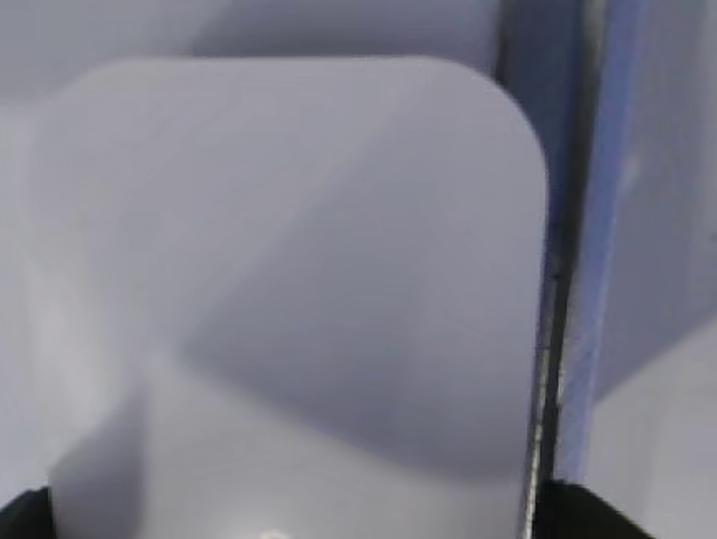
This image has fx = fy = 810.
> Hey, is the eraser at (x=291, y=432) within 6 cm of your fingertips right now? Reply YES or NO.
YES
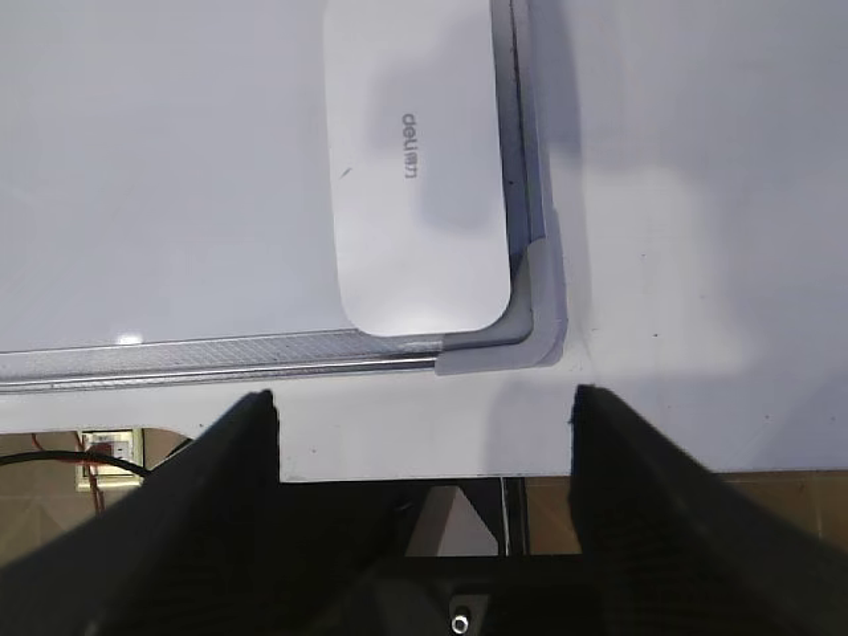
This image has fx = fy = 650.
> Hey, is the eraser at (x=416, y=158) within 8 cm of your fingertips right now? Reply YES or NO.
NO
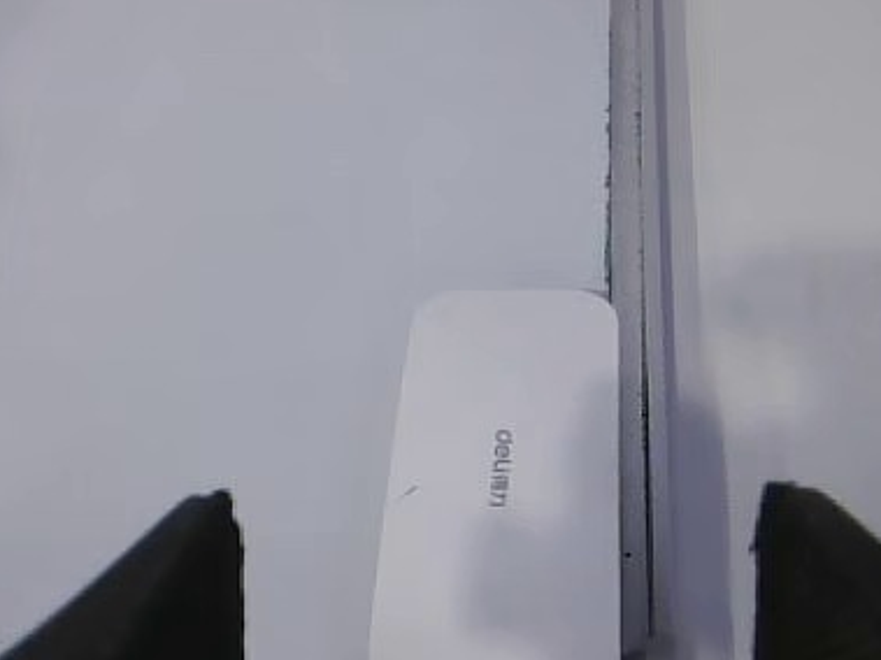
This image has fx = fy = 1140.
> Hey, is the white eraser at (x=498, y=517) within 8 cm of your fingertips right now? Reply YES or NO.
NO
